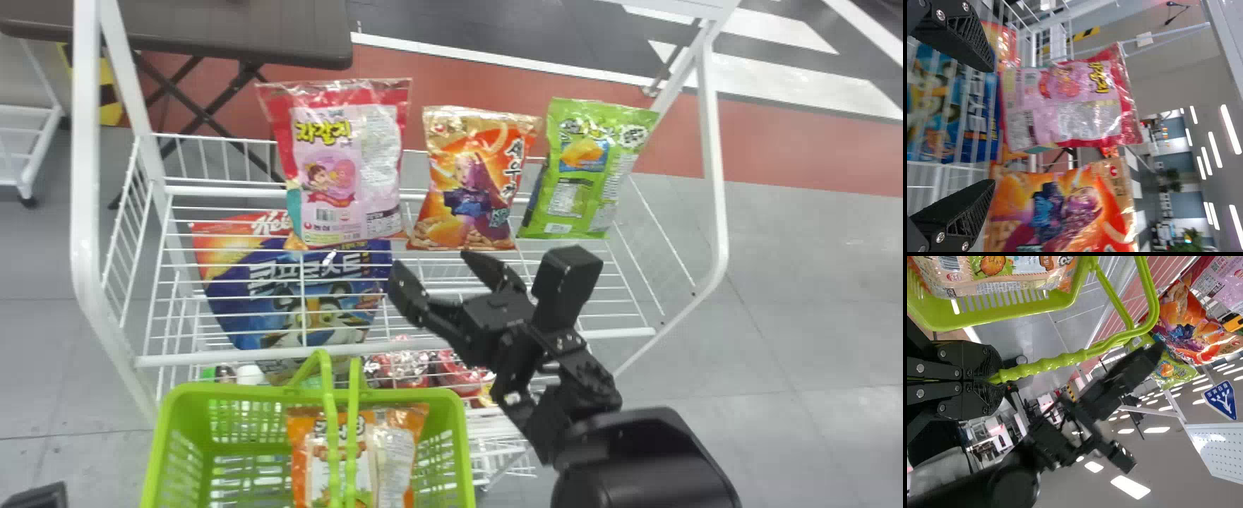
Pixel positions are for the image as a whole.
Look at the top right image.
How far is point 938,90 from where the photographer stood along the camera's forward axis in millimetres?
355

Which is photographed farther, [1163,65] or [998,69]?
[1163,65]

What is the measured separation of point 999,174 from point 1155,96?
1843 mm

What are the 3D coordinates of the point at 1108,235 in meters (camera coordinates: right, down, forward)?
(0.038, 0.136, 0.250)

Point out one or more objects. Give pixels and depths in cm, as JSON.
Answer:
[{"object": "pink bag", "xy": [1069, 100], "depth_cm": 30.8}, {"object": "orange-red bag", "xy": [1064, 209], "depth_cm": 25.1}]

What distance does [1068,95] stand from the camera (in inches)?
12.14

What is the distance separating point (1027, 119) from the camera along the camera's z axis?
298 millimetres

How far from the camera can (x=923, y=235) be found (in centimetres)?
9.0

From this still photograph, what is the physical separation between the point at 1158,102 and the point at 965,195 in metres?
2.066

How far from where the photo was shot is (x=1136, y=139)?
1.069 feet

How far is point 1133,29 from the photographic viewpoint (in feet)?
5.828

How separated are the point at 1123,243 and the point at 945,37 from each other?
0.273m

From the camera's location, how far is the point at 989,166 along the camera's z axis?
0.299 m

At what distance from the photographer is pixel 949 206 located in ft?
0.376

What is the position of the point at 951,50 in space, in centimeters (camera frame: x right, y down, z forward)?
(-7.8, -4.6, 12.7)

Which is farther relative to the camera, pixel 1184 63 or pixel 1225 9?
pixel 1184 63

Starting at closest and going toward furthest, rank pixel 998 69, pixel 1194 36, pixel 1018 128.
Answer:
pixel 1018 128
pixel 998 69
pixel 1194 36

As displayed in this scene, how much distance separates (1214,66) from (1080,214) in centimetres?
169.1
